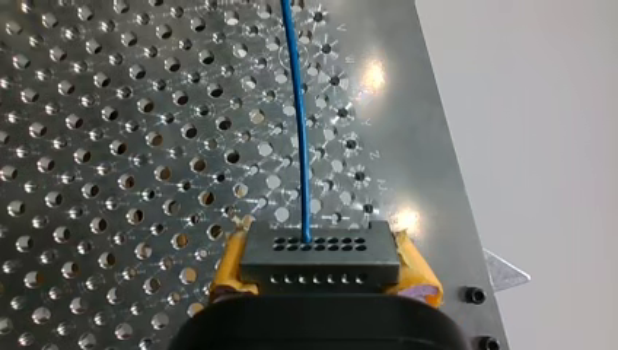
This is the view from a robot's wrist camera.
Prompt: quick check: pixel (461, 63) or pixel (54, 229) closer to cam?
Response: Pretty sure it's pixel (54, 229).

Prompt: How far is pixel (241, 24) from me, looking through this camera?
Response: Roughly 26.2 cm.

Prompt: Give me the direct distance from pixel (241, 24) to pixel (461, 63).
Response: Close to 14.2 cm.

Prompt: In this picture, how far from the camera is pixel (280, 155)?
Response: I'd say 25.8 cm.

